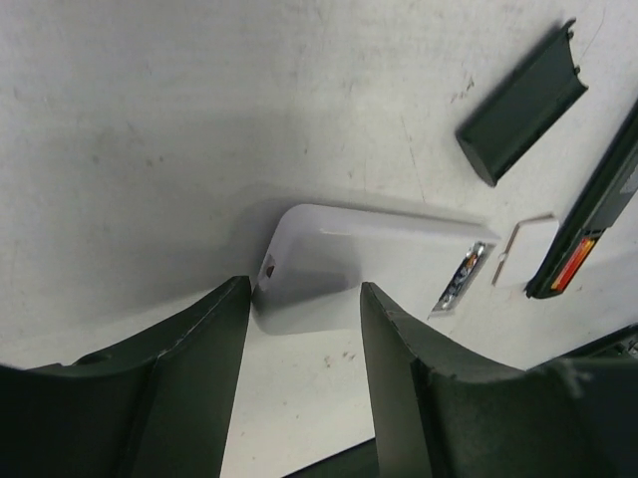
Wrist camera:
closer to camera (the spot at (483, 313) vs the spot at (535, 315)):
the spot at (483, 313)
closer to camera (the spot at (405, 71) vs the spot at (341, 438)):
the spot at (405, 71)
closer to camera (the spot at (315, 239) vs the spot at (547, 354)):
the spot at (315, 239)
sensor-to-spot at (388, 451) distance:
9 cm
